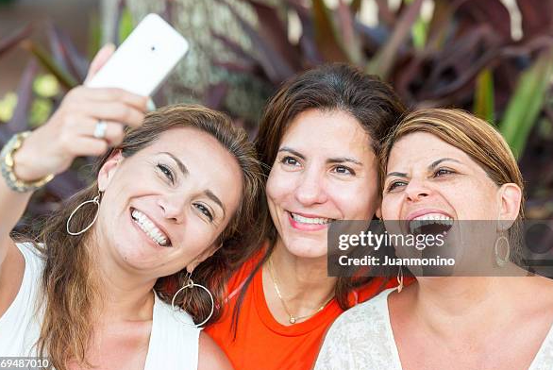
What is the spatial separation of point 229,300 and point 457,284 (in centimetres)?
86

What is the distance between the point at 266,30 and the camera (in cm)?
381

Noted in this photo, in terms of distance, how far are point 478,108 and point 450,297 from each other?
127cm

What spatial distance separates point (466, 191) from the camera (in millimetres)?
2268

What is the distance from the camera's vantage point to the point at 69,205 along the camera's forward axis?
8.91 feet

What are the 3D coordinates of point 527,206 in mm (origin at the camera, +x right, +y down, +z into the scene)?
(1068, 90, 3355)

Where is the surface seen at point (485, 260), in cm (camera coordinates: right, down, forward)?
(62, 22, 235)

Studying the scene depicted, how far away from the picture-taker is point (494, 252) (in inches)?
92.9

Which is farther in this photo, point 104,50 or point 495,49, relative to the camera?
point 495,49

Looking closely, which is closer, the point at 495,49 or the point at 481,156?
the point at 481,156

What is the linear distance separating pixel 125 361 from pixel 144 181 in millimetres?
597

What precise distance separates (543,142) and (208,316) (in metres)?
1.89

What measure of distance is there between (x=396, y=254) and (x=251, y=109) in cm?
175

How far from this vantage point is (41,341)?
236 cm

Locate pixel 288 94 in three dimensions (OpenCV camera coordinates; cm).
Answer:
(4, -32, 284)

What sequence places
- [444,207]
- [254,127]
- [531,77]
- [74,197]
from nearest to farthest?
[444,207], [74,197], [531,77], [254,127]

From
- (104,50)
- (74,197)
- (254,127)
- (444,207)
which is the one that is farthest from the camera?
(254,127)

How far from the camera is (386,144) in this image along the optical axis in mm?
2571

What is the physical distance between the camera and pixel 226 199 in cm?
257

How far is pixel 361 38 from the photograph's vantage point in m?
3.92

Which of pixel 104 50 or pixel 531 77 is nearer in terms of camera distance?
pixel 104 50

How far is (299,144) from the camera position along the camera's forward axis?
2.66 metres

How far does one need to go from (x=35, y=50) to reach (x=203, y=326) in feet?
5.35
